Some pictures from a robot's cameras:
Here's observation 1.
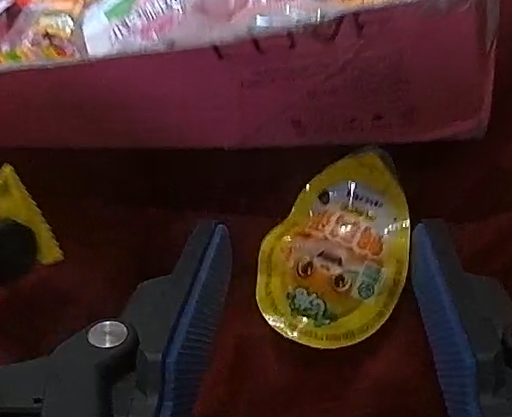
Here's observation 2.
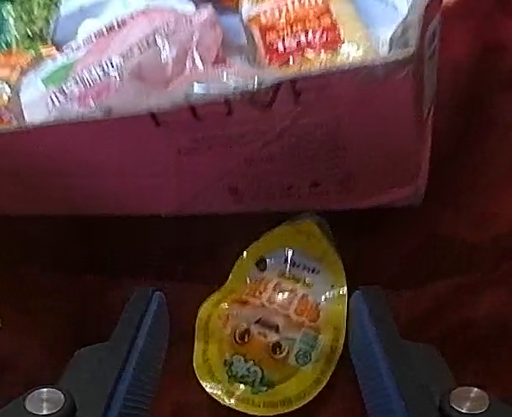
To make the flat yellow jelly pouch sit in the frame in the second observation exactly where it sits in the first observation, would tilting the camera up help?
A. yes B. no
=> B
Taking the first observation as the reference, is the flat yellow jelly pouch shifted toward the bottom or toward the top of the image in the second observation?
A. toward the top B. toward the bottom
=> B
